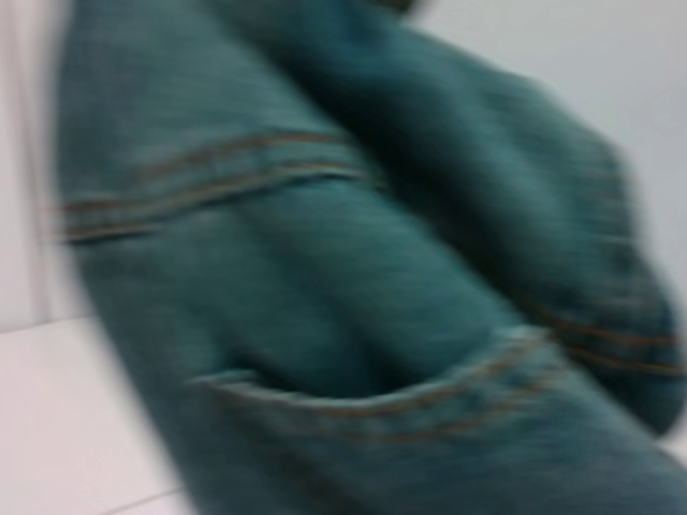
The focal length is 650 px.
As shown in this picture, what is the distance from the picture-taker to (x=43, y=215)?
903mm

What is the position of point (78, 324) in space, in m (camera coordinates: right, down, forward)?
(-0.357, 0.089, 0.913)

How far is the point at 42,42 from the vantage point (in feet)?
2.88

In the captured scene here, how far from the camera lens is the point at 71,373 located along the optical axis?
68.1cm

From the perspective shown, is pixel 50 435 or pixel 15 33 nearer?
pixel 50 435

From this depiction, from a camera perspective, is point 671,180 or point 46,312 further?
point 46,312

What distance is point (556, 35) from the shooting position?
29.96 inches

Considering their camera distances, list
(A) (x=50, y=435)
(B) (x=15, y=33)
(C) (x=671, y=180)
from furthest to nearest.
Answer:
(B) (x=15, y=33), (C) (x=671, y=180), (A) (x=50, y=435)

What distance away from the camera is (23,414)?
1.845ft

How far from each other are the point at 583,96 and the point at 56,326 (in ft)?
2.42

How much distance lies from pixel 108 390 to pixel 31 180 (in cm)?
40.1

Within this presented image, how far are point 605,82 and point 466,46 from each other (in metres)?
0.20

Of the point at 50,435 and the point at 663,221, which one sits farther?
the point at 663,221

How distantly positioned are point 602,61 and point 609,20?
4.3cm

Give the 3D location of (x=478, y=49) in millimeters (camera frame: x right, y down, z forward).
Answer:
(181, -269, 839)

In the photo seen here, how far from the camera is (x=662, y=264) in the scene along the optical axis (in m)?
0.70

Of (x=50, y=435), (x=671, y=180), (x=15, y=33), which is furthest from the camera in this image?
(x=15, y=33)

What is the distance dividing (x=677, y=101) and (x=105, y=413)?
0.63 m

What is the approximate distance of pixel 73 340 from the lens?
0.82m

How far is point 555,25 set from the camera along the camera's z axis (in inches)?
29.96

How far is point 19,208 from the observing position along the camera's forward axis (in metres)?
0.88

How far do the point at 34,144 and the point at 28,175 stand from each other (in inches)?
1.68

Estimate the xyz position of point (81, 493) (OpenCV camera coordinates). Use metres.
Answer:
(-0.161, 0.147, 0.417)
